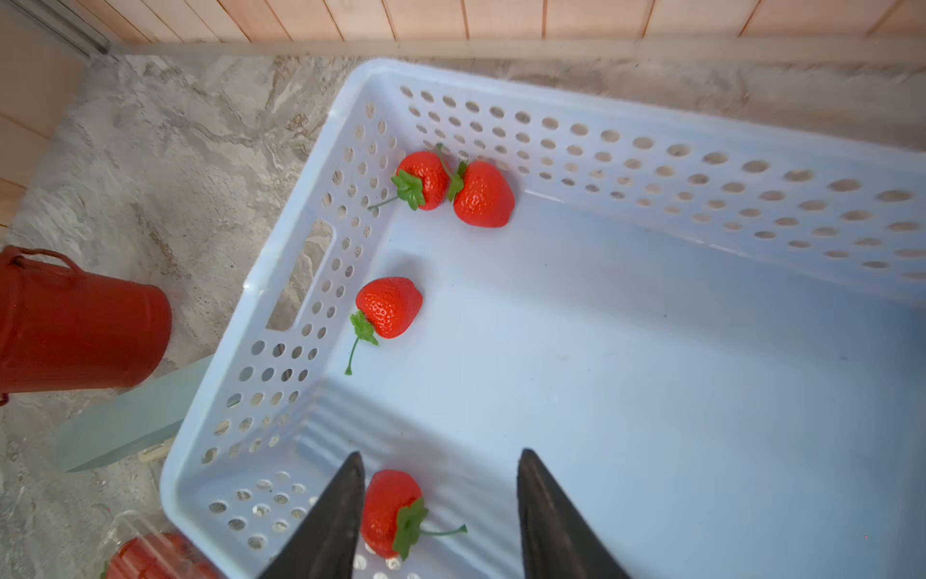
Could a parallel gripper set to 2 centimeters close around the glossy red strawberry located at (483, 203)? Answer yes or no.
no

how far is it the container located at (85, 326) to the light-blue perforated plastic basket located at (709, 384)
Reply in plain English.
The distance separating the container located at (85, 326) and the light-blue perforated plastic basket located at (709, 384) is roughly 42 centimeters.

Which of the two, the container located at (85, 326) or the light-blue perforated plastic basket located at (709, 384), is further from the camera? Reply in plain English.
From the camera's viewpoint, the farther of the container located at (85, 326) and the light-blue perforated plastic basket located at (709, 384) is the container.

